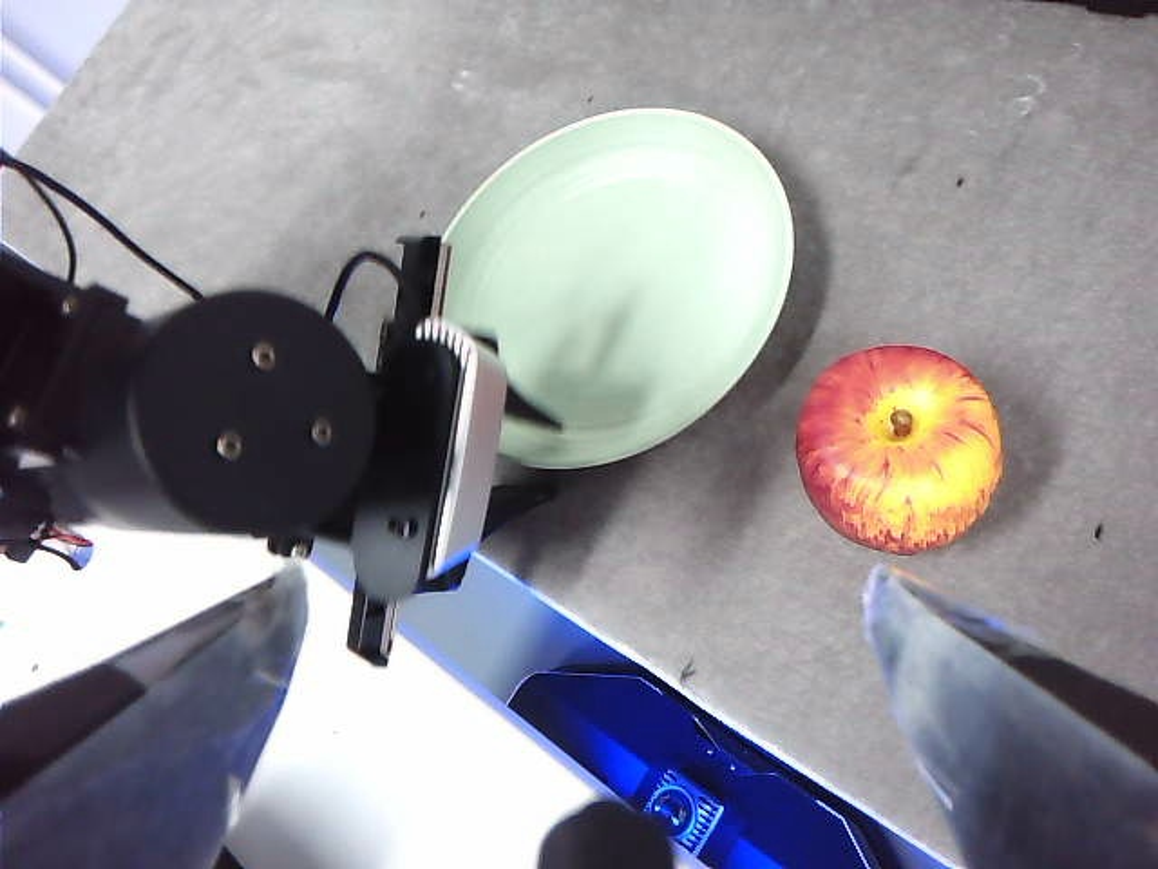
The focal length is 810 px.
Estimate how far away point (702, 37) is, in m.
0.467
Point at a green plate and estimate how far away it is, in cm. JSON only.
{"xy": [621, 257], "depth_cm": 43.0}
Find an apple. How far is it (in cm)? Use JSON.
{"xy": [898, 435], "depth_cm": 27.9}
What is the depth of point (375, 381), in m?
0.243
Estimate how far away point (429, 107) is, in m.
0.538
